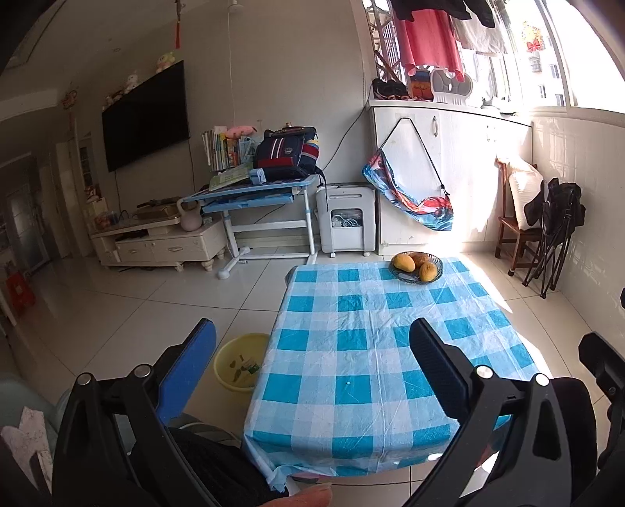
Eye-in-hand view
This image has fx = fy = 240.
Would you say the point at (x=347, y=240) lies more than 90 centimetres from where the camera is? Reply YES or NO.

YES

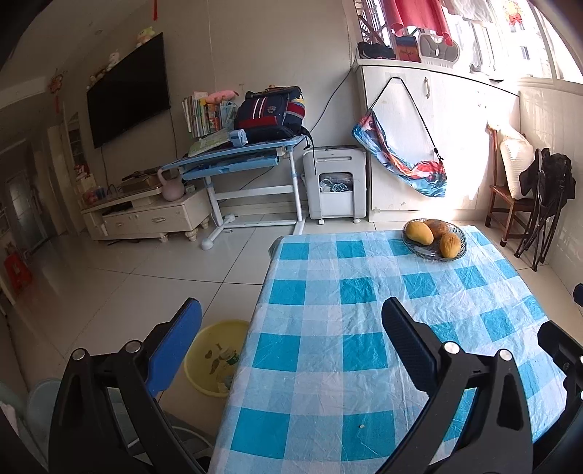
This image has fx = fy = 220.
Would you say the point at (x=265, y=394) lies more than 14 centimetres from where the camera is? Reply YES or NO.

YES

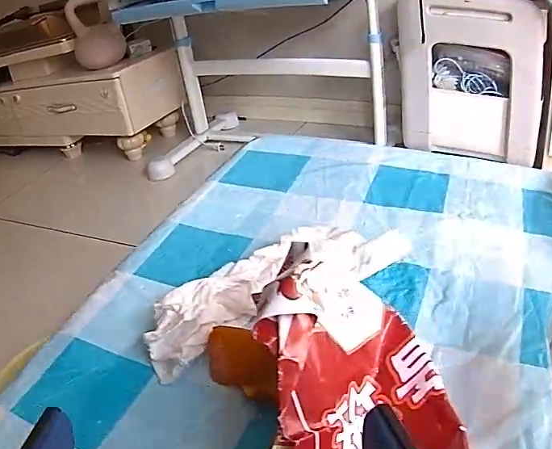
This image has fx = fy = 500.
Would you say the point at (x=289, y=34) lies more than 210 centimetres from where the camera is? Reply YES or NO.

NO

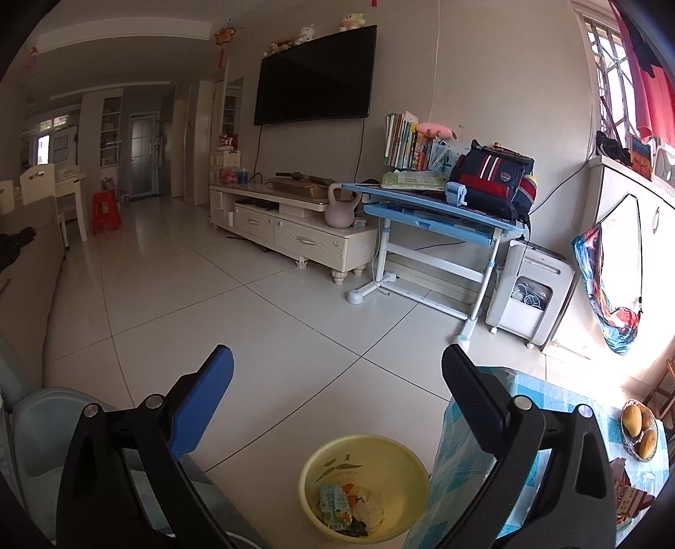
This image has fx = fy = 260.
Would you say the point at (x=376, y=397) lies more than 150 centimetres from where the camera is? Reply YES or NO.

NO

